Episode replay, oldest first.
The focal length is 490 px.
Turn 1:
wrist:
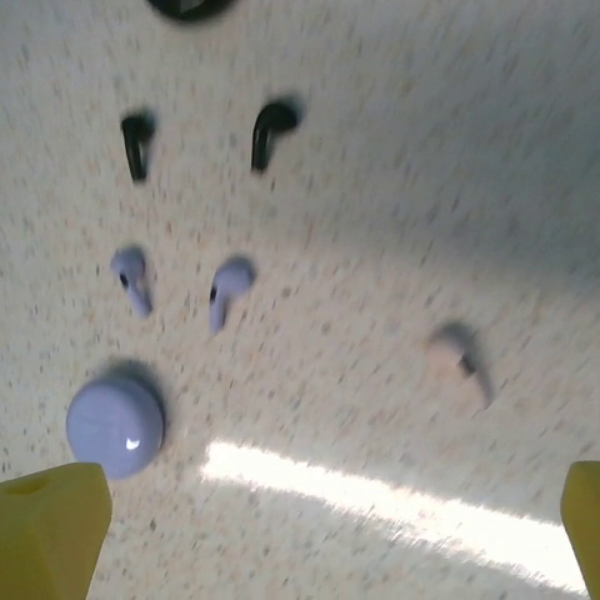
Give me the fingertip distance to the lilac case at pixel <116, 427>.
Around 168 millimeters, I'd say.
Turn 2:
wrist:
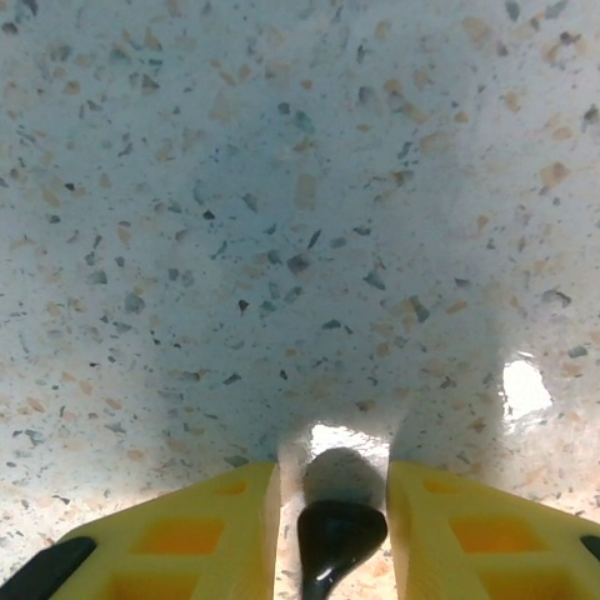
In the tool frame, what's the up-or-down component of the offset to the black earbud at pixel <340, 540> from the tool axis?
Looks like 2 millimeters down.
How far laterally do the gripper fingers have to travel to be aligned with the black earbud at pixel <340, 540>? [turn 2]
Looks like 1 millimeter to the right.
